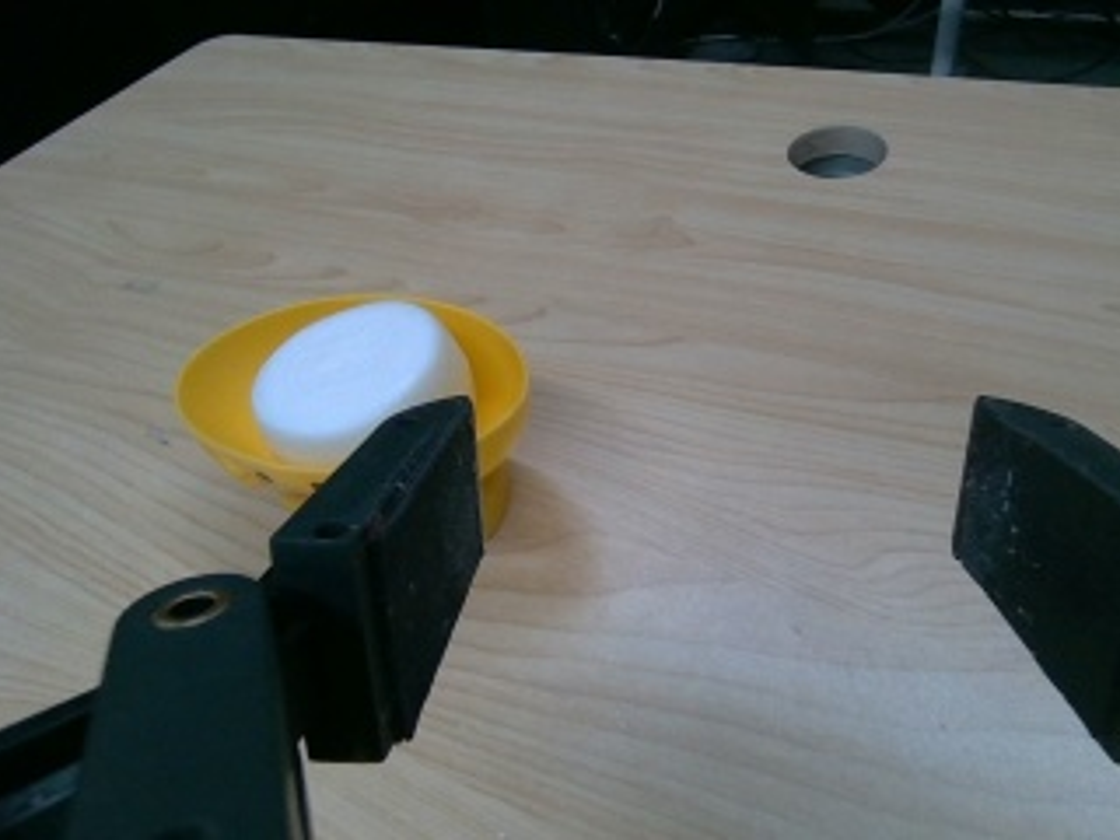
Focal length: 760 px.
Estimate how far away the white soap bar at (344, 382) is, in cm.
22.4
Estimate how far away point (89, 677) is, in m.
0.25
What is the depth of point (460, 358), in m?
0.24
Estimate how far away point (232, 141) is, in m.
0.49
